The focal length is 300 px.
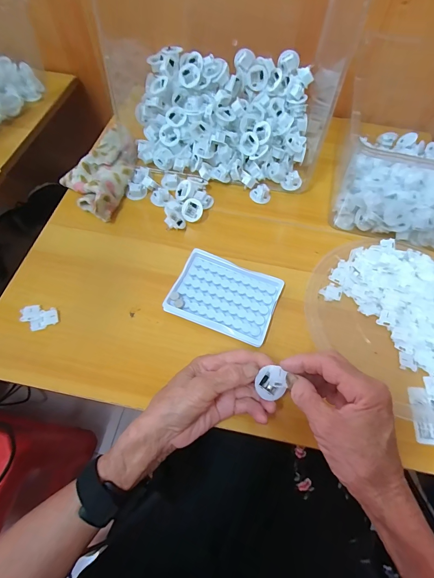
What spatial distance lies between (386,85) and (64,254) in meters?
0.589

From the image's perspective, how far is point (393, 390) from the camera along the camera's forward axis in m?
0.342

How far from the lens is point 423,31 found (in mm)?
453

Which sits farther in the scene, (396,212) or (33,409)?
(33,409)

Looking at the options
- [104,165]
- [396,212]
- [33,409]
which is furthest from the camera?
[33,409]

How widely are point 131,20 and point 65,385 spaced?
52.9 cm

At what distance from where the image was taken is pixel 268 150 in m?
0.473

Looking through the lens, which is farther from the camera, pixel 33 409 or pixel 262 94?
pixel 33 409

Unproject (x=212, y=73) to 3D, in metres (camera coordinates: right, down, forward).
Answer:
(-0.006, -0.319, 0.454)

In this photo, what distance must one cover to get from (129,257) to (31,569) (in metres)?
0.323

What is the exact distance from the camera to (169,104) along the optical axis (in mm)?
472

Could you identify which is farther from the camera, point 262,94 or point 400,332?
point 262,94

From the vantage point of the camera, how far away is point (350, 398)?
9.54 inches

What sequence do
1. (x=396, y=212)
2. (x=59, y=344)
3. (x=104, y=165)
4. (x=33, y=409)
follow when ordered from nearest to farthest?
(x=59, y=344)
(x=396, y=212)
(x=104, y=165)
(x=33, y=409)

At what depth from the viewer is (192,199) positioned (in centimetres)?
43.7

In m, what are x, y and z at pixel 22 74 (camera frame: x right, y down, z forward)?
(-0.336, -0.370, 0.538)

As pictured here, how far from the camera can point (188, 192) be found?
446 millimetres

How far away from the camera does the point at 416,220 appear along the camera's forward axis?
1.328 ft

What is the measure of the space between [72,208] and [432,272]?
49.3 cm

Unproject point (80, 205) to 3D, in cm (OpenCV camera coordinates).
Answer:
(-19.2, -11.8, 43.4)

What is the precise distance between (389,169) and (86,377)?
483 mm

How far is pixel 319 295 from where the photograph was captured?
391 millimetres

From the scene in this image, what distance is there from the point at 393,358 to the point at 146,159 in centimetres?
44.3
